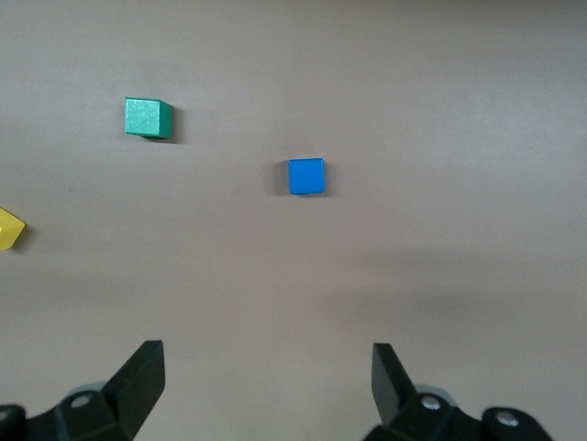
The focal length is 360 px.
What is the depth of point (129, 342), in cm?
59.2
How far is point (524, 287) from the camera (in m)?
0.598
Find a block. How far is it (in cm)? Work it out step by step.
Position in the image: (148, 117)
Opposite edges: (146, 136), (150, 98)
Span in the image = √((150 - 146)² + (136 - 98)²) = 38 px
Physical span ≈ 5.1 cm
Distance = focal length × physical span / span in the image = 360 × 5.1 / 38 = 48.3 cm
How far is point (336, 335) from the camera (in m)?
0.602
